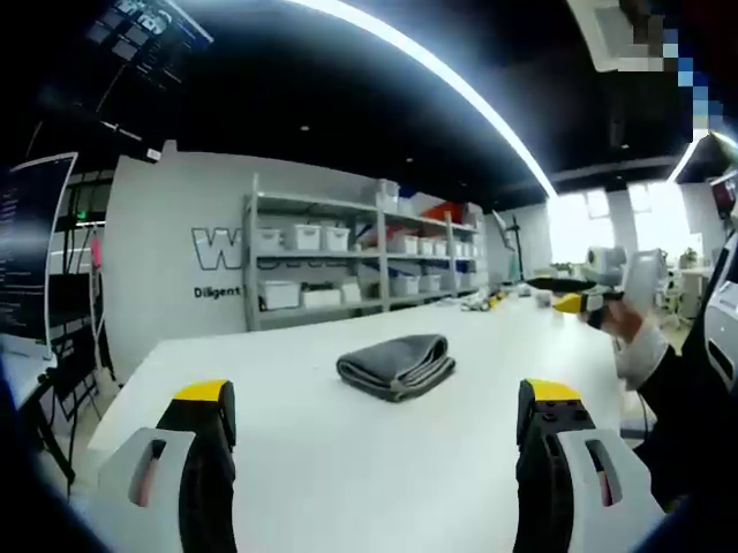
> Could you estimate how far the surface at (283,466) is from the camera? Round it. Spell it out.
Twenty centimetres
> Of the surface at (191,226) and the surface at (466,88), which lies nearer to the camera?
The surface at (466,88)
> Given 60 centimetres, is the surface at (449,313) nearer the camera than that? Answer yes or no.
No
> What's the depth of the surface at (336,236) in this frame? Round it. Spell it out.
Two hundred fifty centimetres
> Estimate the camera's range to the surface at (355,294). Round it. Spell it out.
Two hundred ninety-seven centimetres
